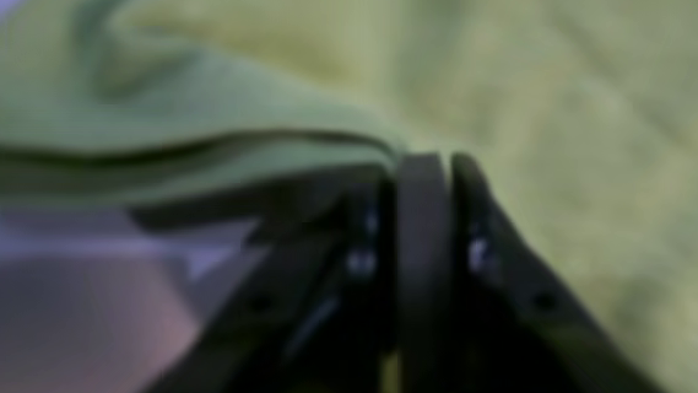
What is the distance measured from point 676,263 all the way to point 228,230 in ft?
0.371

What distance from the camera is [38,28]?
15.6cm

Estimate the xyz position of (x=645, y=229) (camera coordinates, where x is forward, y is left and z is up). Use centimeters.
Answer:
(16.6, -7.7, -0.8)

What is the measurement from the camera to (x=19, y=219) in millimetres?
154

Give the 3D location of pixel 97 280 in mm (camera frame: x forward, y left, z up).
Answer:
(156, 56, -19)

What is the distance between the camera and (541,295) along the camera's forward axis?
8.3 cm

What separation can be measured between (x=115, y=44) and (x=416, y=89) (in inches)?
2.69

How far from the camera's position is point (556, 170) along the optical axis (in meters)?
0.166

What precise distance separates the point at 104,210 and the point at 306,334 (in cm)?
8.8

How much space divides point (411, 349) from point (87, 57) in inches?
4.00

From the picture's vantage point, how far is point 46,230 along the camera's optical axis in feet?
0.508

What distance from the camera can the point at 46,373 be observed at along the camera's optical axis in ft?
0.518

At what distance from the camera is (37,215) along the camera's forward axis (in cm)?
15.4

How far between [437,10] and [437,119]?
27 mm

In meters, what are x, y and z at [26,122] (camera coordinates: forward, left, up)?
(0.149, 0.068, 0.015)

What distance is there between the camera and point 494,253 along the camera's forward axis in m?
0.091

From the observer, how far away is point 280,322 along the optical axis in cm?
8.1
